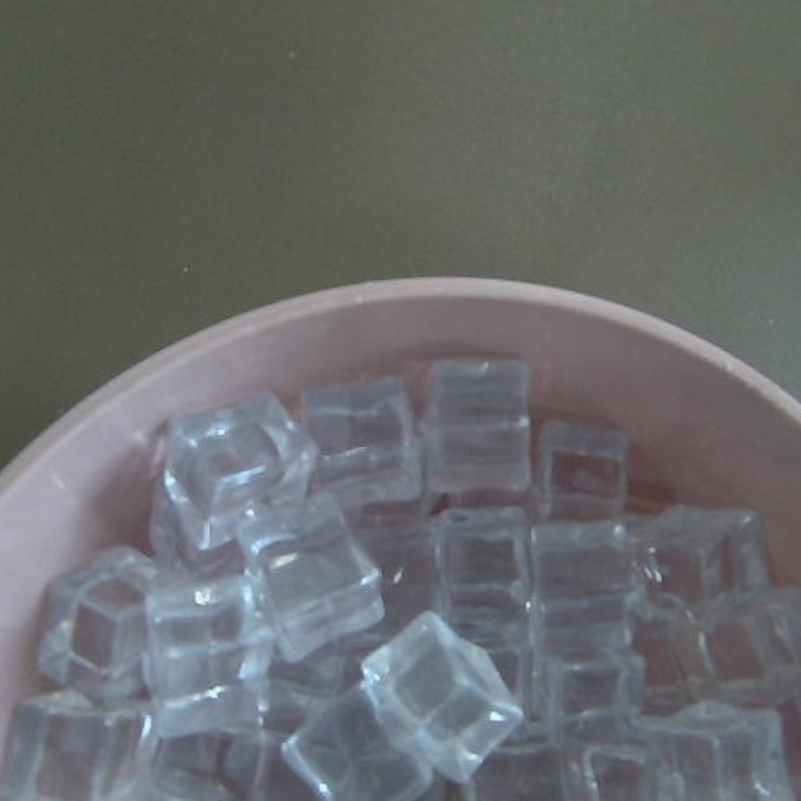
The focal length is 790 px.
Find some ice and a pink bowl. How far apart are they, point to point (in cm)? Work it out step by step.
Ice: pixel (444, 703), depth ≈ 16.0 cm
Pink bowl: pixel (719, 437), depth ≈ 16.3 cm
Offset across the image ≈ 7.8 cm
Depth offset = 16.3 − 16.0 = 0.3 cm
Straight-line distance = √(offset across the image² + depth offset²) = √(7.8² + 0.3²) = 7.8 cm
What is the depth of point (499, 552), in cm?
17.8
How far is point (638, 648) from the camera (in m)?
0.179
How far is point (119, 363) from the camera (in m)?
0.228
